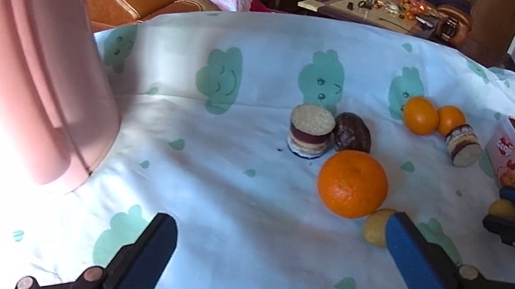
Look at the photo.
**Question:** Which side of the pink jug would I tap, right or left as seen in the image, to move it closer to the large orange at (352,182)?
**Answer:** left

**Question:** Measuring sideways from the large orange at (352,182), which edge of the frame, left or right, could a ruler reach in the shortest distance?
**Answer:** right

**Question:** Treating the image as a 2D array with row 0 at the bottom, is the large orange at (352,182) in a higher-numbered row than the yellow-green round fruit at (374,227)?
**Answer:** yes

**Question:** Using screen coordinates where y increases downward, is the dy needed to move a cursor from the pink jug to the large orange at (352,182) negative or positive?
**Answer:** positive

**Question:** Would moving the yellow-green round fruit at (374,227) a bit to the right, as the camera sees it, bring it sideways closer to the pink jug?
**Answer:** no

